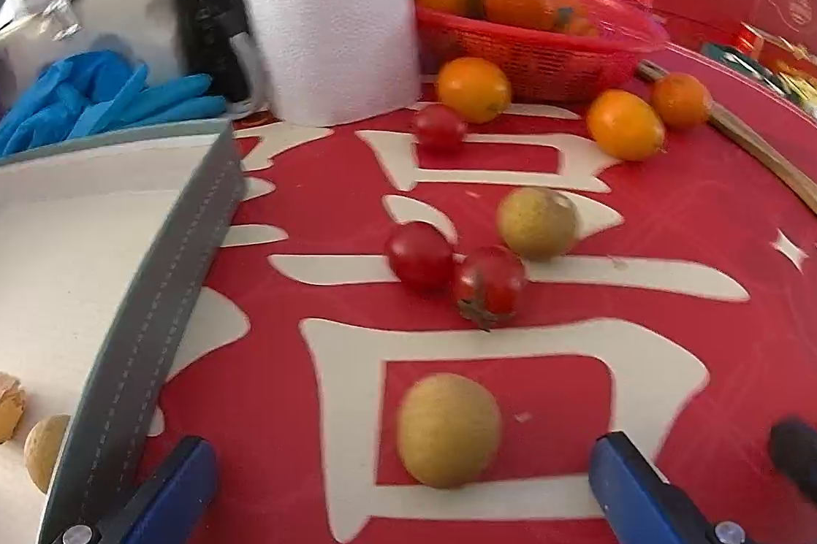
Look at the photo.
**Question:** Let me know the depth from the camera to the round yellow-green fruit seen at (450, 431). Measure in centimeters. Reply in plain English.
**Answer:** The round yellow-green fruit seen at (450, 431) has a depth from the camera of 9.6 centimeters.

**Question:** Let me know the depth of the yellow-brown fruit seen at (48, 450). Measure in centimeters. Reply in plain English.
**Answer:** The yellow-brown fruit seen at (48, 450) has a depth from the camera of 9.1 centimeters.

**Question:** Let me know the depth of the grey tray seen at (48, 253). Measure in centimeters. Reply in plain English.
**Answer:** The grey tray seen at (48, 253) has a depth from the camera of 16.6 centimeters.

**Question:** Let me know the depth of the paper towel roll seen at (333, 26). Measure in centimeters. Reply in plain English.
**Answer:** The paper towel roll seen at (333, 26) has a depth from the camera of 17.2 centimeters.

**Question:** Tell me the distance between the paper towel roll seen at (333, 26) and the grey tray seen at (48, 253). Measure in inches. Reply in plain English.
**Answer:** The distance from the paper towel roll seen at (333, 26) to the grey tray seen at (48, 253) is 6.8 inches.

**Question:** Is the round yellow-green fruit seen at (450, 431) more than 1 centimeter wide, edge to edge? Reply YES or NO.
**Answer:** YES

